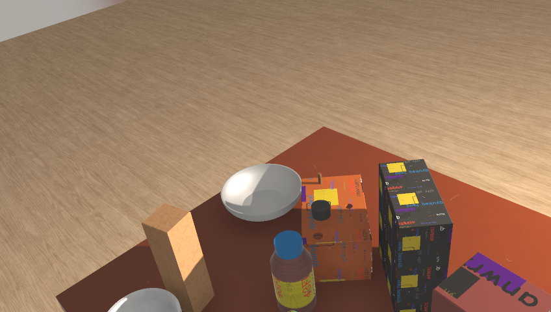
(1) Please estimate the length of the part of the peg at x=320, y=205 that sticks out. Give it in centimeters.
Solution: 1.4
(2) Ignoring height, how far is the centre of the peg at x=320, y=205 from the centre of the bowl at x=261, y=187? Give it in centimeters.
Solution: 13.1
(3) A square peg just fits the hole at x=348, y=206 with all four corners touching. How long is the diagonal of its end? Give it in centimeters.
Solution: 0.9
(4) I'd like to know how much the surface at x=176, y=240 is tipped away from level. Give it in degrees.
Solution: 90
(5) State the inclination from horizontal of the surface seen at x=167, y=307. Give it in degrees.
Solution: 86
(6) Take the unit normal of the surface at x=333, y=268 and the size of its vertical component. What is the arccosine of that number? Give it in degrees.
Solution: 90
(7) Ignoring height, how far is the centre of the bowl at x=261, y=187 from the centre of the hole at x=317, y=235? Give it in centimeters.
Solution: 15.8
